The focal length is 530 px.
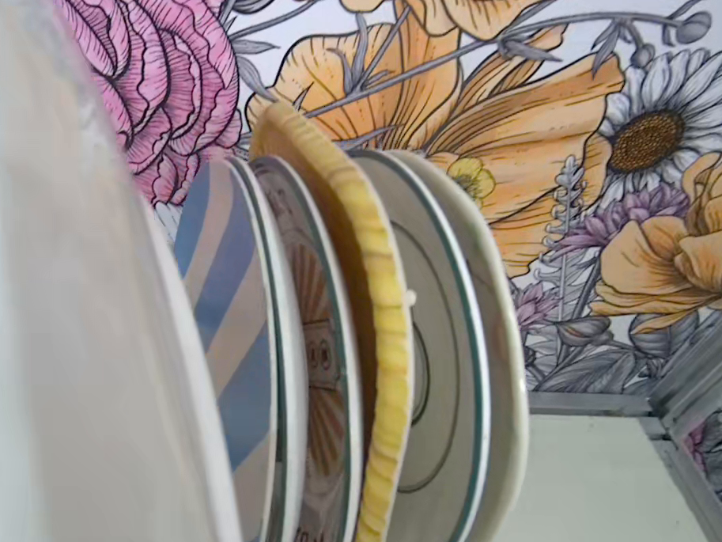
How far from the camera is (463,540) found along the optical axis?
0.212 meters

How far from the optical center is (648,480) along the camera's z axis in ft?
2.131

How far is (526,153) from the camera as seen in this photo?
0.500 meters

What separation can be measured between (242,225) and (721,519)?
2.171 feet

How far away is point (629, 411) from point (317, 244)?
2.135 feet

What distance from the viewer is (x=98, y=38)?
359 mm

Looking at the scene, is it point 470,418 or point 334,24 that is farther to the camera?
point 334,24

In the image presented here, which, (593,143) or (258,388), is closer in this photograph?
(258,388)

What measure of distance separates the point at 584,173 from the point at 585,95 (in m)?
0.071

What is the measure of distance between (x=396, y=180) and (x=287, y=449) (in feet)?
0.385

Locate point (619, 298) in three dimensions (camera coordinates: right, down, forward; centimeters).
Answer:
(25.1, 3.1, 64.0)

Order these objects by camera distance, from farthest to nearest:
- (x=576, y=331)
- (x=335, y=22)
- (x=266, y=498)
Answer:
1. (x=576, y=331)
2. (x=335, y=22)
3. (x=266, y=498)

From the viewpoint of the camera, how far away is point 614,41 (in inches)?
17.87

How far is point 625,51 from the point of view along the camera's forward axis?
46.1 centimetres

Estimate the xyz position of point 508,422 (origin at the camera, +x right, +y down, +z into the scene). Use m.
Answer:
(0.048, 0.050, 0.203)

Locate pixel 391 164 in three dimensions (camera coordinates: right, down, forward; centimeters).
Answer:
(1.0, -4.1, 24.1)

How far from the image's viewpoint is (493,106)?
46.5 centimetres

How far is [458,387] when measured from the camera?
0.213m

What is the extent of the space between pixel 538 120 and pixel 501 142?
2.9 cm

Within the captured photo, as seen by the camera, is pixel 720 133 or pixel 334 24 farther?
pixel 720 133

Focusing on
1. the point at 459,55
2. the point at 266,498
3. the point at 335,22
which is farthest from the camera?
the point at 459,55

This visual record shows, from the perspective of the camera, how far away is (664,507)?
0.630 metres

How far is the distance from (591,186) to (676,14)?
0.425 ft
